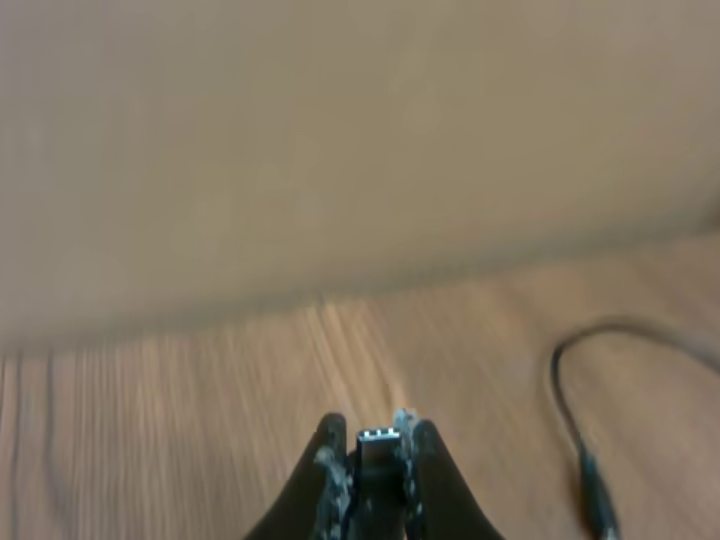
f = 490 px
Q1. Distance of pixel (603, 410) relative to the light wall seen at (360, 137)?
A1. Around 213 mm.

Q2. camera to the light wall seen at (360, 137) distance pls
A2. Around 264 mm.

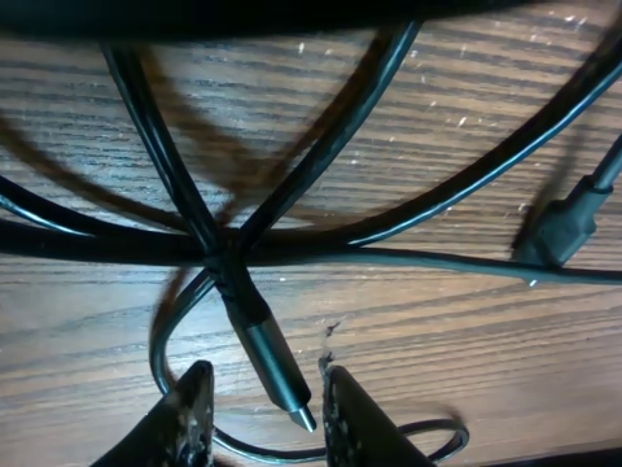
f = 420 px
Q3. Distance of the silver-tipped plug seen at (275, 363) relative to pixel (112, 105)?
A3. Around 71 mm.

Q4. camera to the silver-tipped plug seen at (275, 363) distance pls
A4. Around 106 mm.

